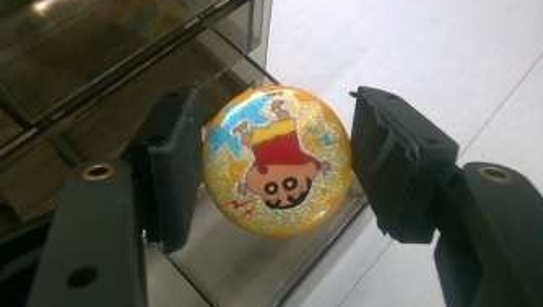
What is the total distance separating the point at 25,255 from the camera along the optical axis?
0.066 metres

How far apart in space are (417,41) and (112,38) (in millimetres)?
163

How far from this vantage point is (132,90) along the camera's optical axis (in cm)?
9.7

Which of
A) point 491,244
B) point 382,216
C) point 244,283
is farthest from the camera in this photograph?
point 244,283

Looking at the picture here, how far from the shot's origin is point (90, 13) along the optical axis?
71mm

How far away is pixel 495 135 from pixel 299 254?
0.363 ft

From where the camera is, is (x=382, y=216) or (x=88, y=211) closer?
(x=88, y=211)

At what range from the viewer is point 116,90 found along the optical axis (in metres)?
0.092

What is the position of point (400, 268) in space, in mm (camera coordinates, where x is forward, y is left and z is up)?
(145, -52, -46)

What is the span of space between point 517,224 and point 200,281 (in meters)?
0.107

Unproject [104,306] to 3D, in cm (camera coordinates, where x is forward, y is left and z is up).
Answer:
(4.7, 2.3, -2.1)

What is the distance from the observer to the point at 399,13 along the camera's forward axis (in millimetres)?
197

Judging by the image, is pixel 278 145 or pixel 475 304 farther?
pixel 278 145

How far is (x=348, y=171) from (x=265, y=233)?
2.8 centimetres

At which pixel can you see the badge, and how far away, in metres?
(278, 163), 0.094 metres

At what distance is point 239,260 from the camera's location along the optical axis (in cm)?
13.9

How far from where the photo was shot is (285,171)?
94mm

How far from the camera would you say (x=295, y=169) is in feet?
0.309
